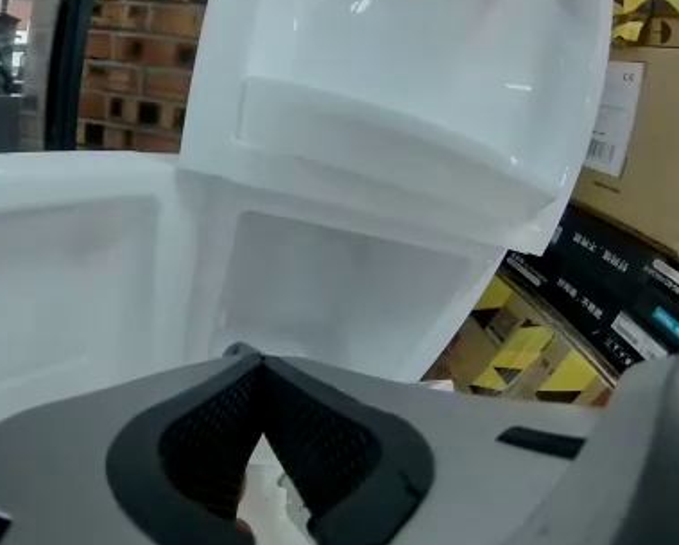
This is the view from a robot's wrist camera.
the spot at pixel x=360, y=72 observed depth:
13cm
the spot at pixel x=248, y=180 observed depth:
14cm
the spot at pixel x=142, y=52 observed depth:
26cm
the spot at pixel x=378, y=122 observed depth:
13cm
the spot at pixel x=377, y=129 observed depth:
13cm
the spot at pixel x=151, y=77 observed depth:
29cm
